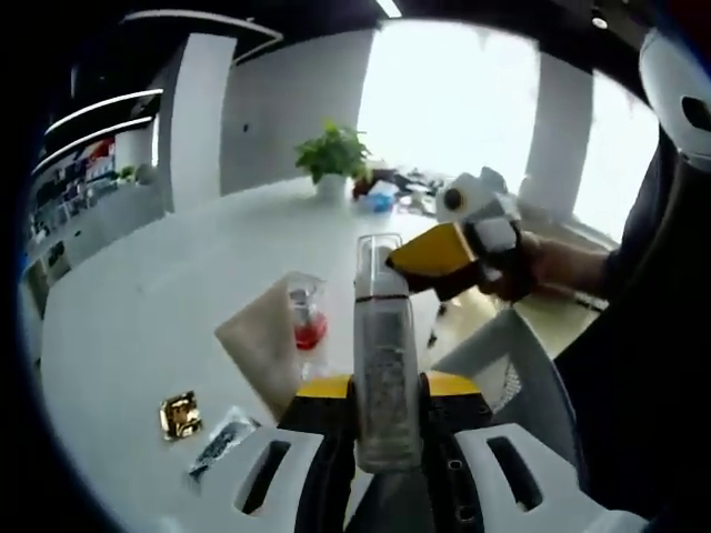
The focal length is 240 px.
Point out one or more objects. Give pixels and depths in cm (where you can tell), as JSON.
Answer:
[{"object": "white round table", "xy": [166, 289]}, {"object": "dark sachet", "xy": [222, 436], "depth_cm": 17.3}, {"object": "gold sachet", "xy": [180, 414]}, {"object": "beige mat", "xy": [264, 339], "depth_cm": 12.8}, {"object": "tall clear bottle", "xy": [384, 366]}]

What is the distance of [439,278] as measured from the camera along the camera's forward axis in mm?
122

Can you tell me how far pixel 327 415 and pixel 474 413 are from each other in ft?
0.17

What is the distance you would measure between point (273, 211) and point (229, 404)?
2.503 ft

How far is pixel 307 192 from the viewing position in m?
1.14

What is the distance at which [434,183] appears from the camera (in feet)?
4.63

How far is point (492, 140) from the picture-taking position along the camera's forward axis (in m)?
1.75

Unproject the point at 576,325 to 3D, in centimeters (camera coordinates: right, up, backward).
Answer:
(175.4, -46.5, -149.5)

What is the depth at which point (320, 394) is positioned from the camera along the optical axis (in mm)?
82

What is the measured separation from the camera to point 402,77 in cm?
172.3

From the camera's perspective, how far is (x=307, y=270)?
1.635ft

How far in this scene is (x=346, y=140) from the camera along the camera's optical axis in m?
0.90

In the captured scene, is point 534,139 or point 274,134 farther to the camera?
point 274,134

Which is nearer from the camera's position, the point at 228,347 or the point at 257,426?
the point at 228,347

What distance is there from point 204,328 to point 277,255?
0.886 feet

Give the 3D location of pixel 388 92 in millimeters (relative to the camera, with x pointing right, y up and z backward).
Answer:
(106, 1799, -1843)

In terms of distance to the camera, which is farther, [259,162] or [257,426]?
[259,162]

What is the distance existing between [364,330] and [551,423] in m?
0.16
